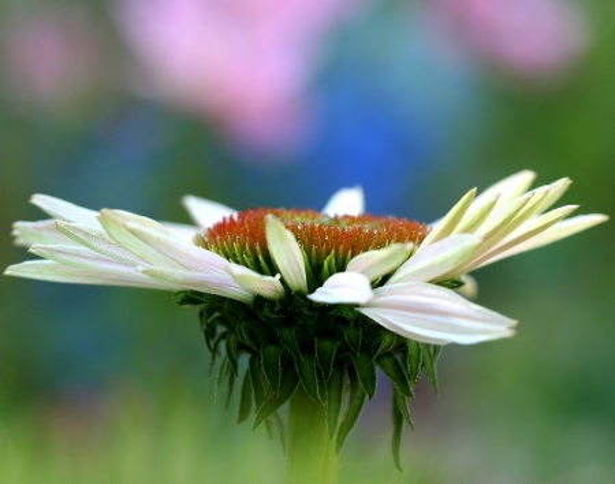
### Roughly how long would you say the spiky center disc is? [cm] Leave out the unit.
3.0

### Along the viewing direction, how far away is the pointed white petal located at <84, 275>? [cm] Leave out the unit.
22.7

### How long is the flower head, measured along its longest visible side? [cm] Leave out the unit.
7.3

